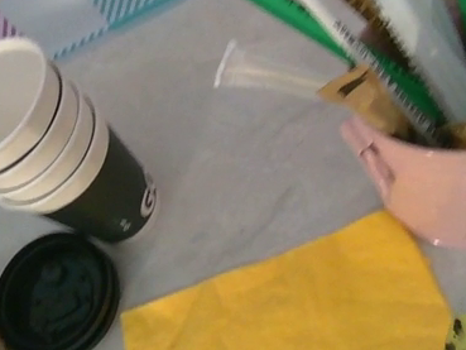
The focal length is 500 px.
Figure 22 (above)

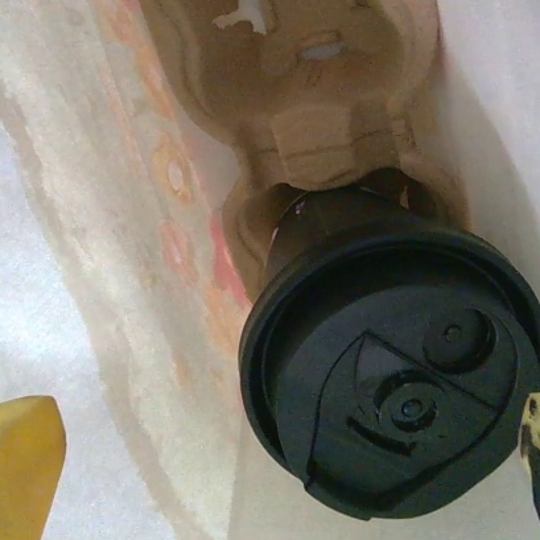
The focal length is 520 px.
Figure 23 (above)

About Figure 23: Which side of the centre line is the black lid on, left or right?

right

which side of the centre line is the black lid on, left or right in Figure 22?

left

